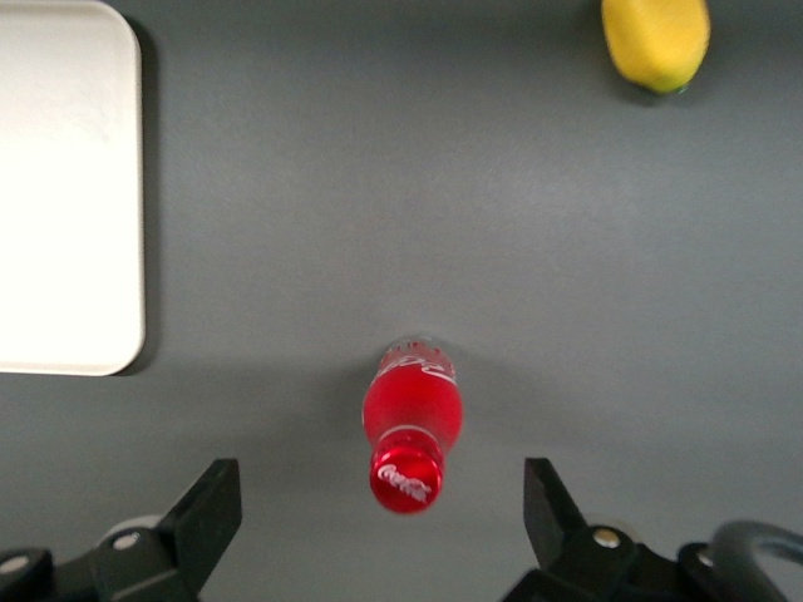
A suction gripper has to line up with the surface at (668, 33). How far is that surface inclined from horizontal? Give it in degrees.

22

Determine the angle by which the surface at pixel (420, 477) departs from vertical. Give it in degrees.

84

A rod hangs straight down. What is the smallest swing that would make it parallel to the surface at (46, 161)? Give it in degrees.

89

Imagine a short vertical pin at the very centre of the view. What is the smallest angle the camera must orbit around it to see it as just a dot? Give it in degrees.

4

